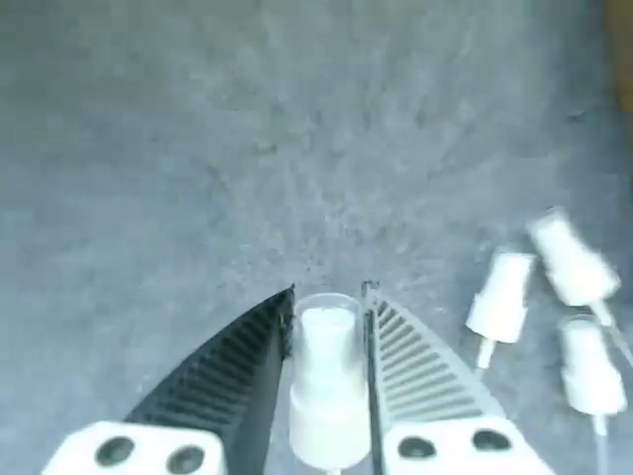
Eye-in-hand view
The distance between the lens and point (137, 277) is 24.3 cm.
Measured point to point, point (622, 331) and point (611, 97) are 10.6 cm apart.
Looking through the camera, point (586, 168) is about 19.9 cm away.
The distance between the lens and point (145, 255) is 24.0 cm.
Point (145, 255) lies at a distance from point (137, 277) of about 1.3 cm.
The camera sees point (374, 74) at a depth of 20.7 cm.
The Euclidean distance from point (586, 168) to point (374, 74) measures 10.3 cm.
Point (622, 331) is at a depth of 20.8 cm.
